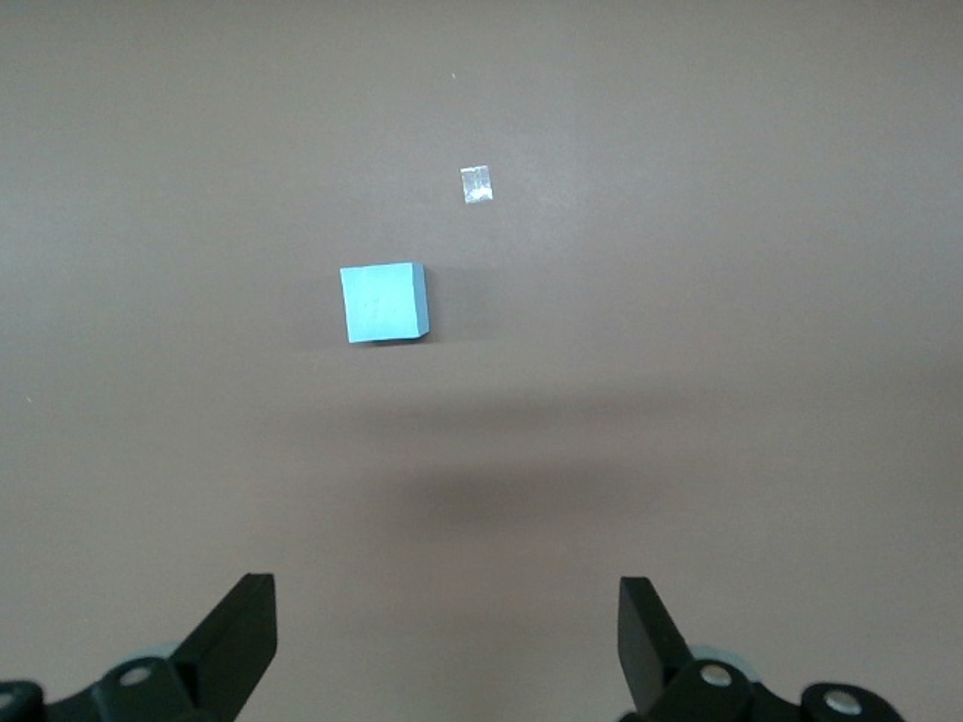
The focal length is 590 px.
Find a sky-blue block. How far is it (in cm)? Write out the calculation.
Location: (385, 297)
Endpoints: (382, 266), (388, 339)
Size in the image = sqrt((388 - 382)^2 + (339 - 266)^2) = 73 px
Actual size: about 5.9 cm
Distance = focal length * actual size / size in the image = 590 * 5.9 / 73 = 47.7 cm
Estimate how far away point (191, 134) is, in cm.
50.8
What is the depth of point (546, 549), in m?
0.560
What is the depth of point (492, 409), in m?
0.539
